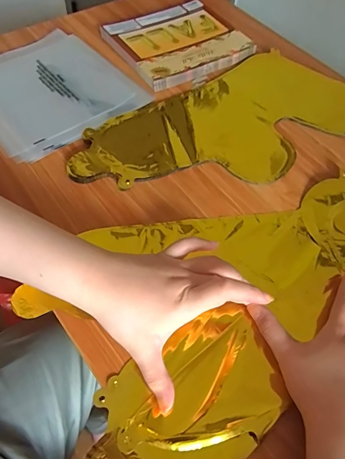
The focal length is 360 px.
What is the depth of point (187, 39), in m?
0.56
